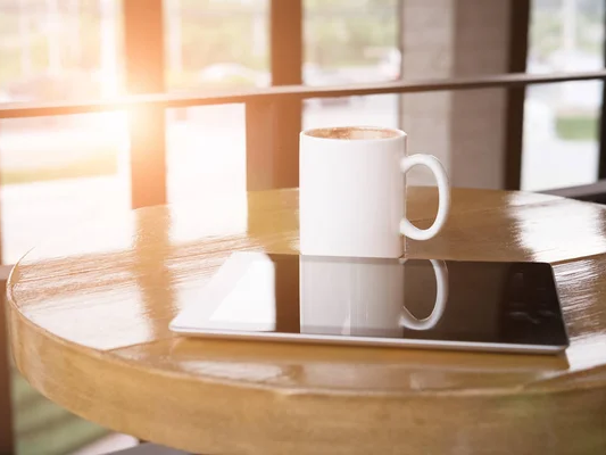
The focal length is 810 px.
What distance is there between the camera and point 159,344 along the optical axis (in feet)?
1.81

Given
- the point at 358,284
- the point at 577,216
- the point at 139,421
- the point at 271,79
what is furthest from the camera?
the point at 271,79

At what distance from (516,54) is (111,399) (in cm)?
234

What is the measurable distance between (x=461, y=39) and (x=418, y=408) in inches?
131

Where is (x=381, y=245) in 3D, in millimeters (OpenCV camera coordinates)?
(67, 15, 700)

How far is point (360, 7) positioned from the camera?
52.9ft

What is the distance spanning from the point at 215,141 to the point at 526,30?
1228cm

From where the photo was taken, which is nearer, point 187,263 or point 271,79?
point 187,263

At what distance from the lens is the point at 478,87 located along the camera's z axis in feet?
6.11

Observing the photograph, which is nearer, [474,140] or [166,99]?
[166,99]

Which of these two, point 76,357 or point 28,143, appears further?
point 28,143

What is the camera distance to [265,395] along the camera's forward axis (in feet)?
1.59

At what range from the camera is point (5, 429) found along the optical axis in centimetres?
150

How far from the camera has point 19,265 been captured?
75 cm

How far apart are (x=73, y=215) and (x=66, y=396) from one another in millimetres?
11027

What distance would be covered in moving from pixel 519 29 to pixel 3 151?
11.8 m

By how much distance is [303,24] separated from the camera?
6.66ft

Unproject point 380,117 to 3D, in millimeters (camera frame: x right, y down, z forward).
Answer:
(1568, -2226, 16521)

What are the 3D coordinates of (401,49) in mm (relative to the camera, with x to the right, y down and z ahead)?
(476, -857, 3922)

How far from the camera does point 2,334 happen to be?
1.51 m

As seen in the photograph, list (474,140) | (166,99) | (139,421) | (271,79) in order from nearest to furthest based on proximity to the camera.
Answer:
1. (139,421)
2. (166,99)
3. (271,79)
4. (474,140)

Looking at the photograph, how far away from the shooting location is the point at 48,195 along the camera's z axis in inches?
443

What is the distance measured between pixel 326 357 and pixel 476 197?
584mm
